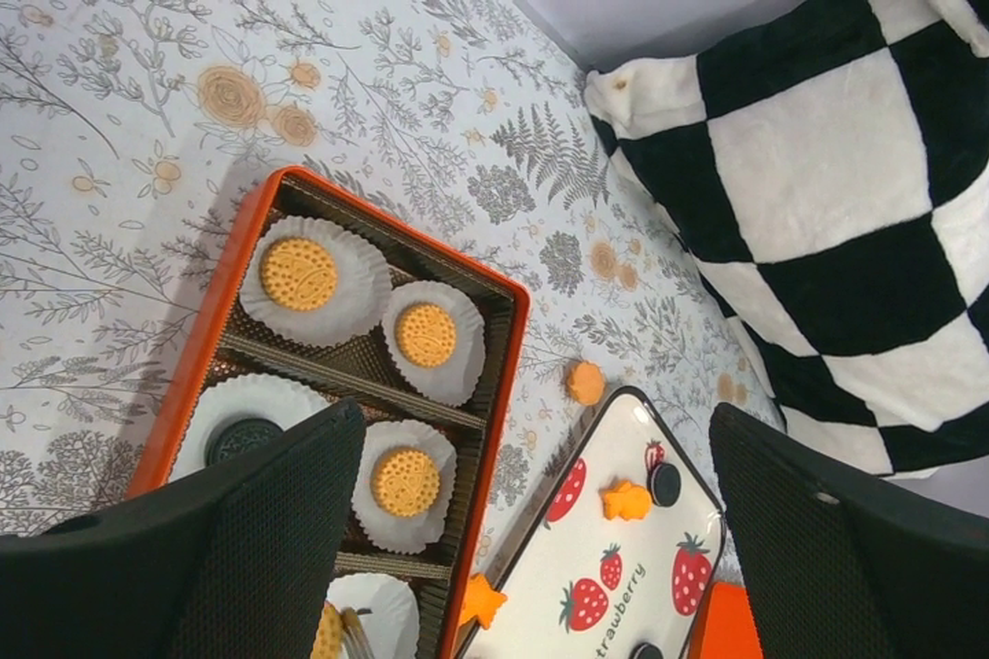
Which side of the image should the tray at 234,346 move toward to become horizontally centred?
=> right
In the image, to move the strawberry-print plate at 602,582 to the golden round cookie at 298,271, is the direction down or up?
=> up
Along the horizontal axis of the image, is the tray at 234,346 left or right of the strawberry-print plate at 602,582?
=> left
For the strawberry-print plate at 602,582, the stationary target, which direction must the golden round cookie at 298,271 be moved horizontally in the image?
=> right
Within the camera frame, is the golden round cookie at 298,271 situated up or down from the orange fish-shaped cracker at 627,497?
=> up
